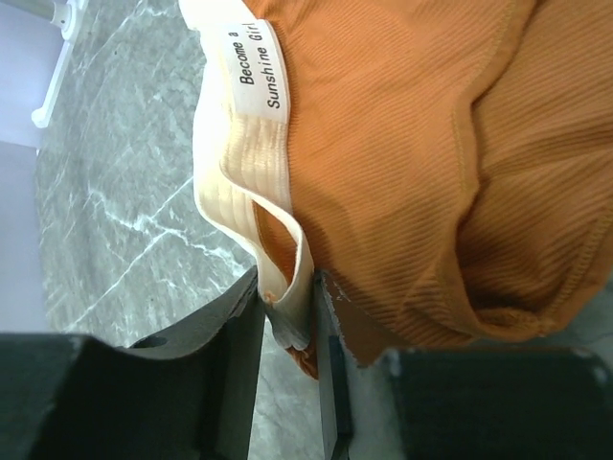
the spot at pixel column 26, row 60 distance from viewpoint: 55.1 centimeters
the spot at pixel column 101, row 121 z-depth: 39.6 centimeters
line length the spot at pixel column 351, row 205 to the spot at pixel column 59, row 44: 61.2 centimeters
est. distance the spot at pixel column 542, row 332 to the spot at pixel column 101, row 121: 43.3 centimeters
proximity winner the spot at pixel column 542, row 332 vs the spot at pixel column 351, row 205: the spot at pixel column 542, row 332
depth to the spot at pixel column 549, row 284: 10.3 centimeters
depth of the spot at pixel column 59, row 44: 55.0 centimeters
